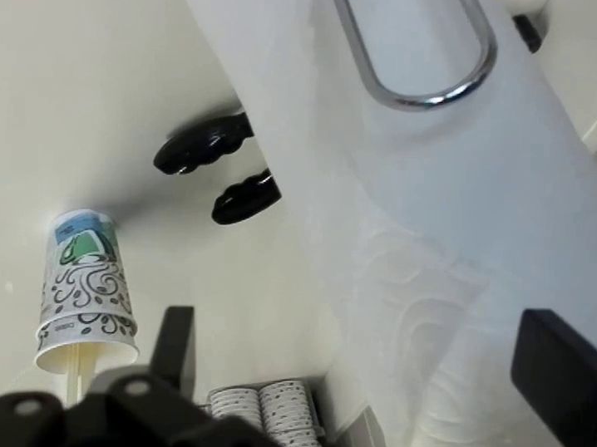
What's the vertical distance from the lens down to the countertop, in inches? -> 13.3
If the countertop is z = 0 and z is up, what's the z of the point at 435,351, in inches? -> 11.1
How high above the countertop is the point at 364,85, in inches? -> 7.4
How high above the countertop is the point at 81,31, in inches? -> 0.0
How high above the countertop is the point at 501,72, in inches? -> 7.8
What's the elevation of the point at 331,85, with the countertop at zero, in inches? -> 7.1
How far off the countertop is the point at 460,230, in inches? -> 9.8
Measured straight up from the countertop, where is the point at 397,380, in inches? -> 11.3
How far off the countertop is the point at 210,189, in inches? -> 0.0
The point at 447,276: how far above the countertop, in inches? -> 10.3
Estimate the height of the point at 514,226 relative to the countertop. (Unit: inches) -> 9.9
